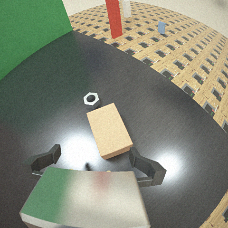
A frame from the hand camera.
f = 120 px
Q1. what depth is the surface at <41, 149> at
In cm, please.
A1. About 23.0 cm.

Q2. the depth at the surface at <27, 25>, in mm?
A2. About 353 mm.

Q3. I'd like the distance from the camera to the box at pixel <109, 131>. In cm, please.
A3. About 19.4 cm.

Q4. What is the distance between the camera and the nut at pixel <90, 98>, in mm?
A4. About 275 mm.

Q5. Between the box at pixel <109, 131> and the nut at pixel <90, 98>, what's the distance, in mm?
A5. About 115 mm.

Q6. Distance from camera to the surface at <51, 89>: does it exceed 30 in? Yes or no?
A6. No.

